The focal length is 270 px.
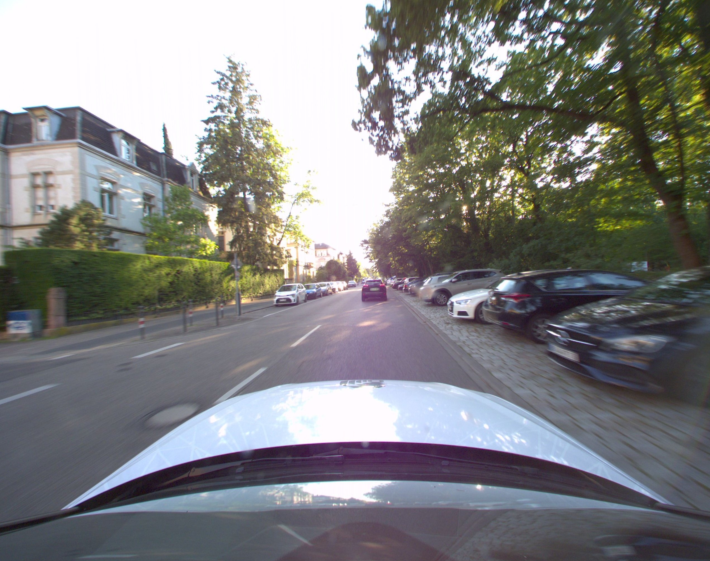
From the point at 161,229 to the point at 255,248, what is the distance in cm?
733

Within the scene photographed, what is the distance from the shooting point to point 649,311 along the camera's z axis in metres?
3.31

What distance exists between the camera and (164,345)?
7698 millimetres

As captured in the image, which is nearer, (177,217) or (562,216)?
(562,216)

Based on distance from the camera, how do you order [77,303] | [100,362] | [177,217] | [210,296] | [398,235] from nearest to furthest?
1. [100,362]
2. [77,303]
3. [210,296]
4. [177,217]
5. [398,235]

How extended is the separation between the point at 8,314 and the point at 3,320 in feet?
0.73

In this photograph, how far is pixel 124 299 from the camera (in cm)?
1250

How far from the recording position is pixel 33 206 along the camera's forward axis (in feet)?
55.2

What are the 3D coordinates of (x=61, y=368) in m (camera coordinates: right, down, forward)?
(-6.40, 1.89, 6.02)

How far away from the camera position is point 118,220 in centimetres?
1876

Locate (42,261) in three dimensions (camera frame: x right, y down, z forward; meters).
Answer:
(-11.34, -0.70, 9.97)

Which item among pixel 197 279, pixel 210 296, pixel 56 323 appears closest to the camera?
pixel 56 323

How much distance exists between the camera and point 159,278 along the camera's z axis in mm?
14546

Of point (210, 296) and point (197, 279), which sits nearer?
point (197, 279)

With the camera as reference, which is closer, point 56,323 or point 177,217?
point 56,323

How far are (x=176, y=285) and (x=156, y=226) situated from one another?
18.9 feet

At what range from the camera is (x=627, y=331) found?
3.08 metres

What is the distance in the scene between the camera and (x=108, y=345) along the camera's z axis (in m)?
8.44

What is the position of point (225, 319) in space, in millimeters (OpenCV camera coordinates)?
(-6079, 1788, 12810)

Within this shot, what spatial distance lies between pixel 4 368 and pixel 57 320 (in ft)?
14.3

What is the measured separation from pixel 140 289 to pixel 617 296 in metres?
17.2

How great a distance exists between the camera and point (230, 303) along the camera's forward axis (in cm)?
2118

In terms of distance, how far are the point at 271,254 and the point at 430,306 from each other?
1948cm
